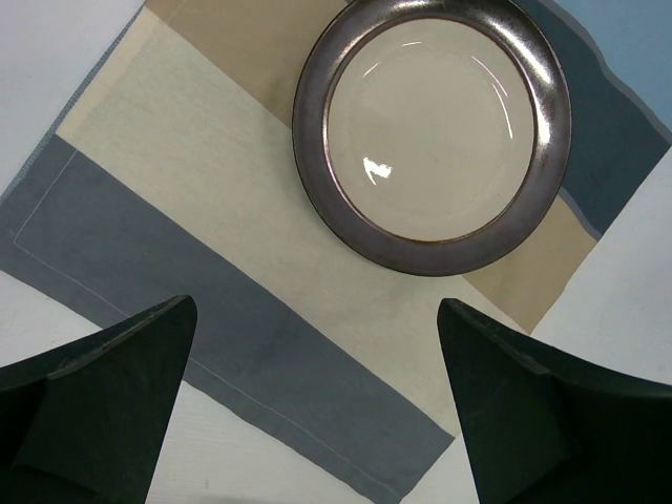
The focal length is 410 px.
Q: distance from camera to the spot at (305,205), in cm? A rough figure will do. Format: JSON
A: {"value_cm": 32}
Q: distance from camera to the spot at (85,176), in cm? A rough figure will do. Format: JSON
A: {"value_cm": 29}
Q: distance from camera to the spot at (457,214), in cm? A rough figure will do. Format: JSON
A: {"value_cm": 33}
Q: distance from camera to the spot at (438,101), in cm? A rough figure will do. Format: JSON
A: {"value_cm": 32}
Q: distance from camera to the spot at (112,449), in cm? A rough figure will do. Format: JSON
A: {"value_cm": 10}
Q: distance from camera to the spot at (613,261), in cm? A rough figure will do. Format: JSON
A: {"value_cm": 38}
